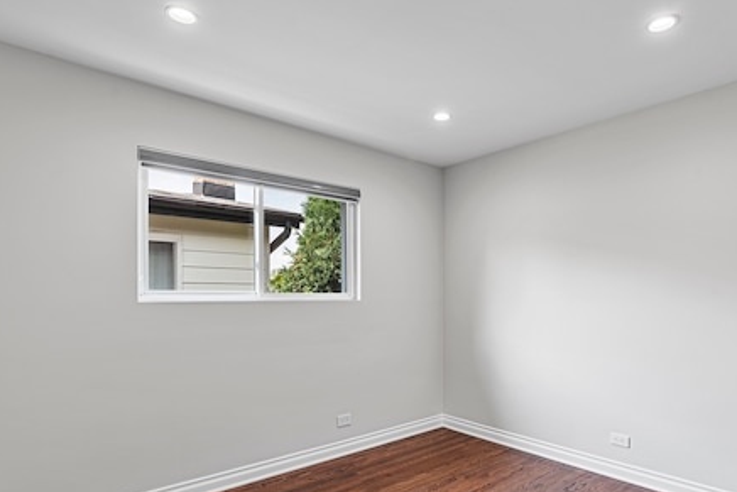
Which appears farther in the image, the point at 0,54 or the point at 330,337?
the point at 330,337

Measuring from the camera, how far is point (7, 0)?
7.43 ft

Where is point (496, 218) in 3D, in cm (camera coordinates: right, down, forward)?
(110, -22, 399)

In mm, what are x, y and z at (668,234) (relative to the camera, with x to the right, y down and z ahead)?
(1910, -72, 2856)

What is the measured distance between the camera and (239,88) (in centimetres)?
302

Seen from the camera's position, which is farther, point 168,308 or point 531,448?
point 531,448

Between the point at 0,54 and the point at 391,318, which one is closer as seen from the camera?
the point at 0,54

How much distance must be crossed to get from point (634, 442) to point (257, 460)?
2542mm

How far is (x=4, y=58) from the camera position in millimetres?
2611

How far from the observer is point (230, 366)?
10.3 feet

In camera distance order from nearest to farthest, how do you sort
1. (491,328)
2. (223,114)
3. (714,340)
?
(714,340), (223,114), (491,328)

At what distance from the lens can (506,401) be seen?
377 cm

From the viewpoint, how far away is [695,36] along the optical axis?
223 centimetres

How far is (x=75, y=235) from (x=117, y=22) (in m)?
1.09

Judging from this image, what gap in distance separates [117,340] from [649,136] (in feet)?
11.4

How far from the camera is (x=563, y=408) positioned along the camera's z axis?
3.34 m

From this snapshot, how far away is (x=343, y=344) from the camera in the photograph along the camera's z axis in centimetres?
372

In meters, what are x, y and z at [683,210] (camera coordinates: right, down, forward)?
(1.96, -0.22, 2.79)

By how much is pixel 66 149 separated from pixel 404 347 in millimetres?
2724

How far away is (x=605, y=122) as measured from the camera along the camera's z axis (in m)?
3.27

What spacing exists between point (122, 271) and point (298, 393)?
141 centimetres

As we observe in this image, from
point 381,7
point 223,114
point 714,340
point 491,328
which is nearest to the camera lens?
point 381,7

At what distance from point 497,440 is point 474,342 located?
855mm
